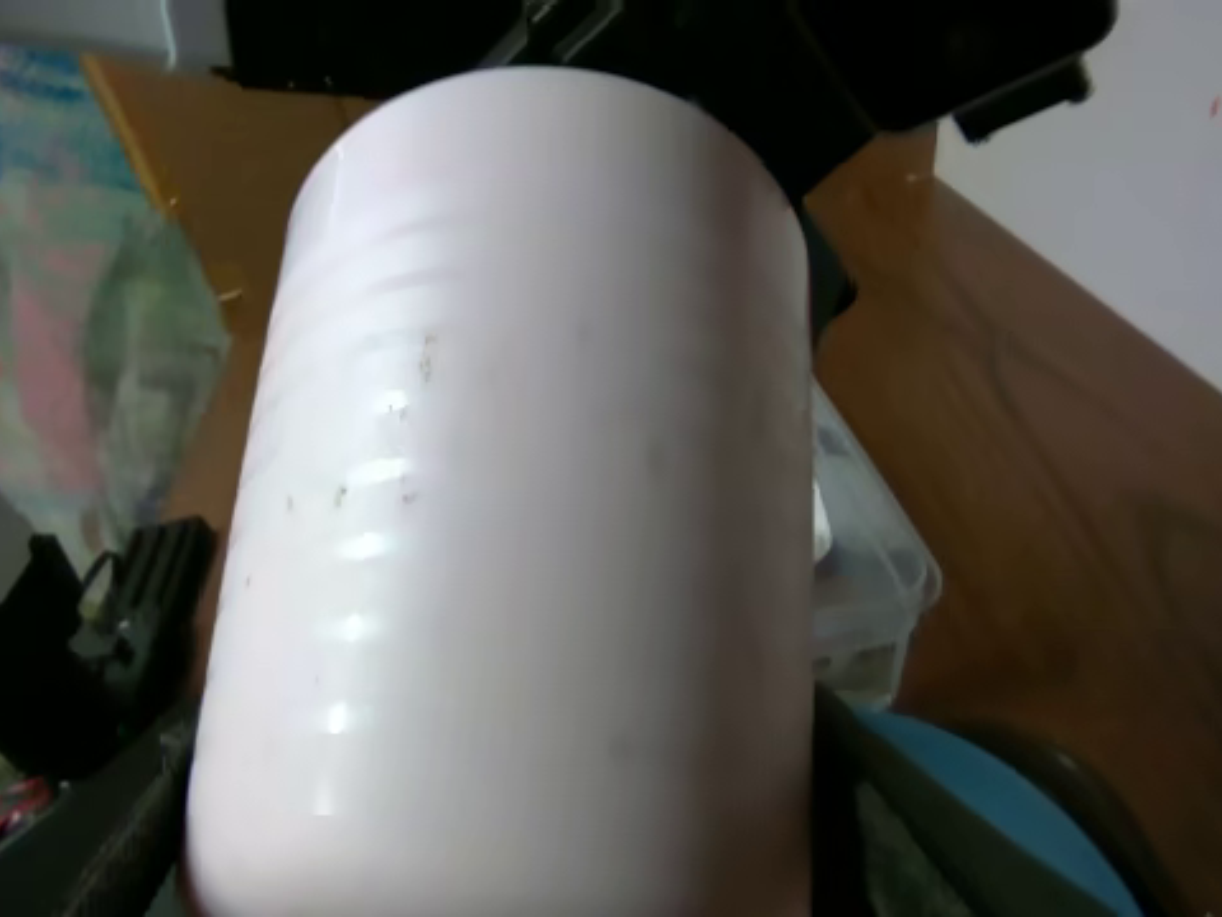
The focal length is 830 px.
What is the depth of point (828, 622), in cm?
38.9
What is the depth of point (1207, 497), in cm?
50.6
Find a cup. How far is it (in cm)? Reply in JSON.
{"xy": [528, 459], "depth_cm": 7.3}
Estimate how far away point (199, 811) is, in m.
0.076
